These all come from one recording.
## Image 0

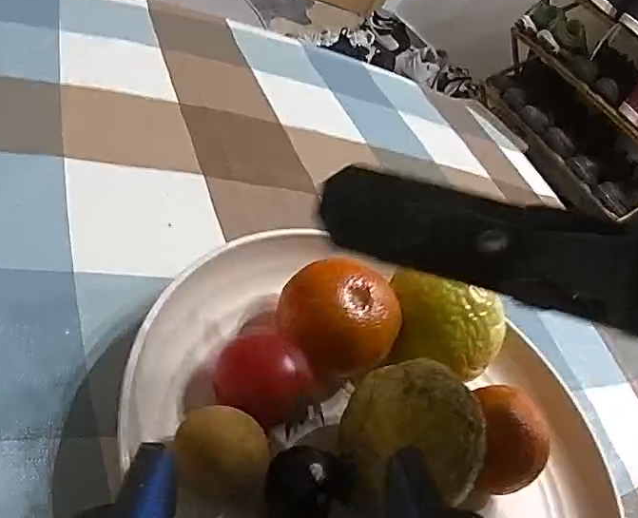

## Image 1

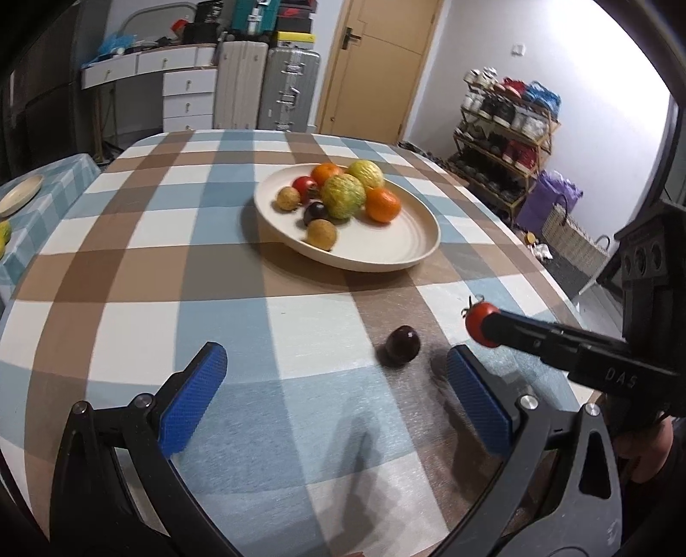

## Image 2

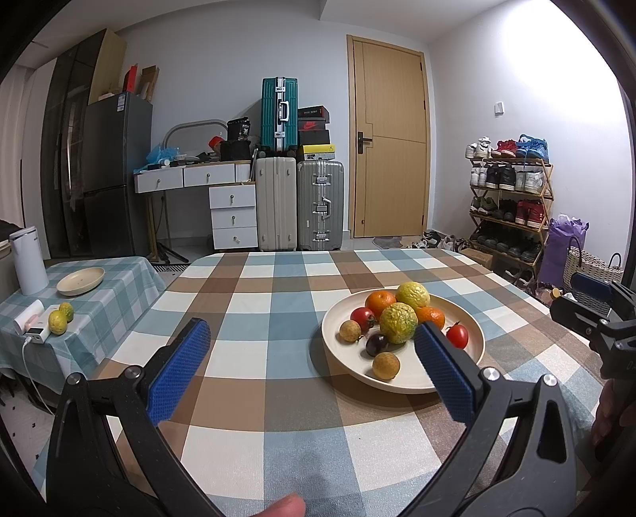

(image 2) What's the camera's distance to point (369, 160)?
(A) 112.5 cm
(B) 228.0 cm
(B)

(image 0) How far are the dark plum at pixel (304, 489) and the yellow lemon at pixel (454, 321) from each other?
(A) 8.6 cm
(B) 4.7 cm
(A)

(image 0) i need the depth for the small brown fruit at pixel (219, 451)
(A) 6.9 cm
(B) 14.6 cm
(B)

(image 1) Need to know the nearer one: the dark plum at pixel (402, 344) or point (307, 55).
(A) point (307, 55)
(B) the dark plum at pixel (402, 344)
(B)

